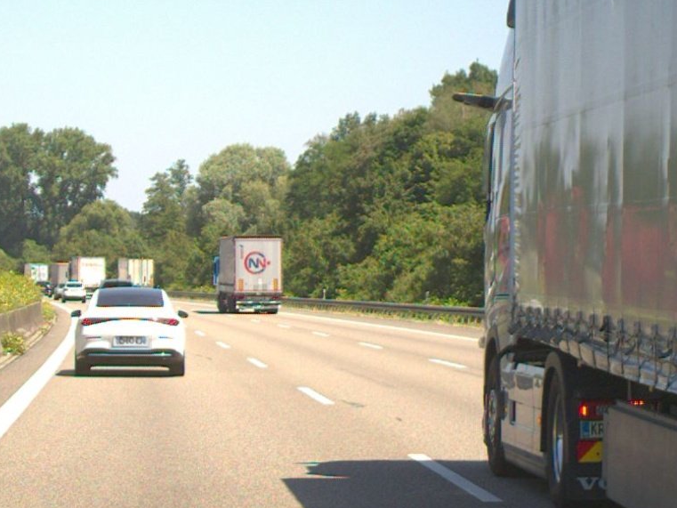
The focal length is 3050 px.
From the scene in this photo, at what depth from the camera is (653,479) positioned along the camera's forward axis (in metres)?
18.5

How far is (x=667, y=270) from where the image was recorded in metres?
16.6

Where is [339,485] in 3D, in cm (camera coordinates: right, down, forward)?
(1, 171, 2263)

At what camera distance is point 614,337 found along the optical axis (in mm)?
18290

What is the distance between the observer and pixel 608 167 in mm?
18979

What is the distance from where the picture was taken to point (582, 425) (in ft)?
66.8

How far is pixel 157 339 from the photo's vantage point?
4751 cm

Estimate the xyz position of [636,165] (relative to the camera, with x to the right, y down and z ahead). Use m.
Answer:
(1.73, -0.51, 17.90)

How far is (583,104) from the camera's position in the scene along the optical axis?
2042 centimetres

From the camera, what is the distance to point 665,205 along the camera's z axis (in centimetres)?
1693

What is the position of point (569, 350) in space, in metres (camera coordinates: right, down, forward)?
(1.68, 0.70, 22.25)

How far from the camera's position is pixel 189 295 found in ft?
157
